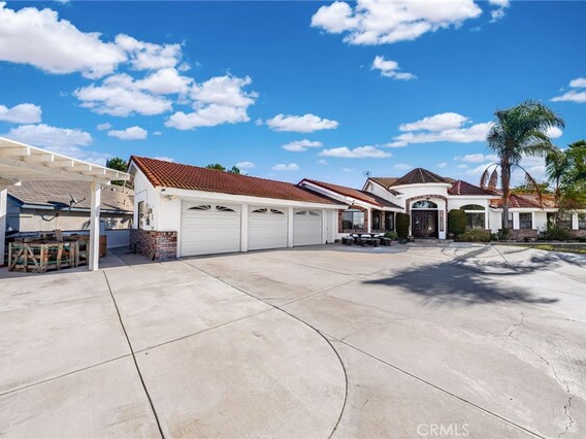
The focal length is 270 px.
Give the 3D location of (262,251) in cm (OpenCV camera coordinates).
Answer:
(-158, 167, 1382)

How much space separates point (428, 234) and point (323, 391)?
2442 centimetres

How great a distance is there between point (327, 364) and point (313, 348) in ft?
1.32

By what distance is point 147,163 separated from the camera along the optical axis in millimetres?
13168

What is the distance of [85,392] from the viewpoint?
2.68 meters

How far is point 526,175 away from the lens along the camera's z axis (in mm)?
21110

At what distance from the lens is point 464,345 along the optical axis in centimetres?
398

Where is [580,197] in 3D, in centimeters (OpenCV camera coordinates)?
(2130, -163, 2107)

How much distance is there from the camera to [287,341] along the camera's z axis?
155 inches

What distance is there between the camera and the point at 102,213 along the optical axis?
1786 centimetres

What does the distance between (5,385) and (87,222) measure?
55.7ft

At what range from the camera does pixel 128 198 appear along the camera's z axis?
74.4 feet

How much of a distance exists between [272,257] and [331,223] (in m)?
8.91

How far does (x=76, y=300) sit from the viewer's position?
552 cm

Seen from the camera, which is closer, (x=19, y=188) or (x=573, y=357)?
(x=573, y=357)

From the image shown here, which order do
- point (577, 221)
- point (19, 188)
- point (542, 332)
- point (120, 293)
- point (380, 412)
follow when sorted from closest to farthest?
point (380, 412), point (542, 332), point (120, 293), point (19, 188), point (577, 221)

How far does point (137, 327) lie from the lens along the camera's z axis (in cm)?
427

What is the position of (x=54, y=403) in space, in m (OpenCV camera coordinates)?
(-2.30, 1.77, 2.52)

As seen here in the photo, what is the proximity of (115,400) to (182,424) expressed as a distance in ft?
2.70

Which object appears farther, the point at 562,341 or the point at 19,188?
the point at 19,188

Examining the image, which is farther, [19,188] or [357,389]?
[19,188]

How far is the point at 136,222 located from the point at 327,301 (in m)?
12.6

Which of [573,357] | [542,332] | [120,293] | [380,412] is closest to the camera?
[380,412]
